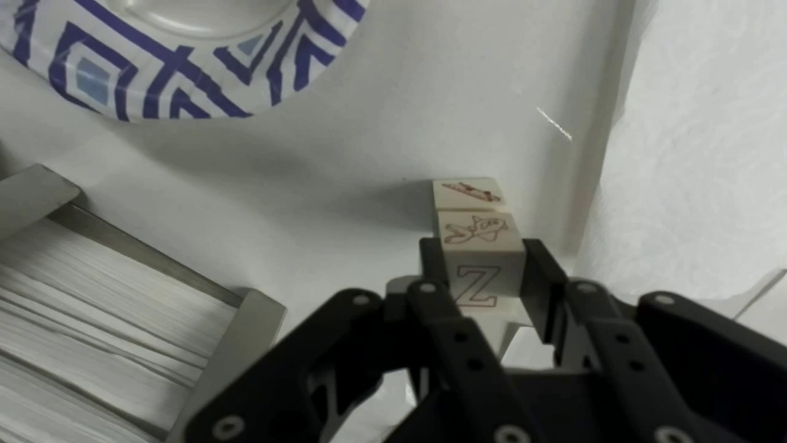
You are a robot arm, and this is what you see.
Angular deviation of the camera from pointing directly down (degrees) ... 27°
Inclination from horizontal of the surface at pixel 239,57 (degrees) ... 64°
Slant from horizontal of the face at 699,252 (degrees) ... 13°
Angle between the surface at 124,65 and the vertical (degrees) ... 29°
